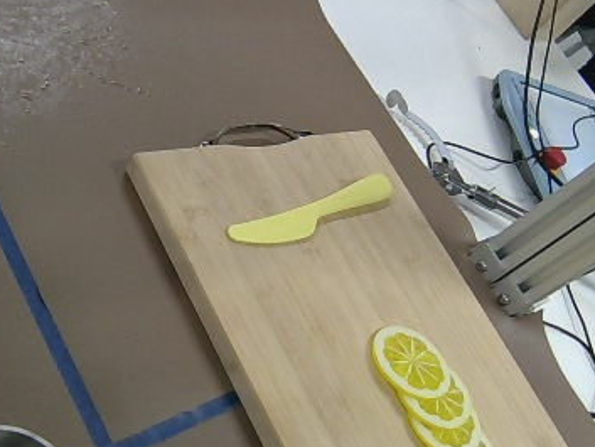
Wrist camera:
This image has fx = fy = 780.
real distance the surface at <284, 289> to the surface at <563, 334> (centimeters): 47.8
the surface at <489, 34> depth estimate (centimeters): 121.3
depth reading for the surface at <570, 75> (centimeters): 129.9
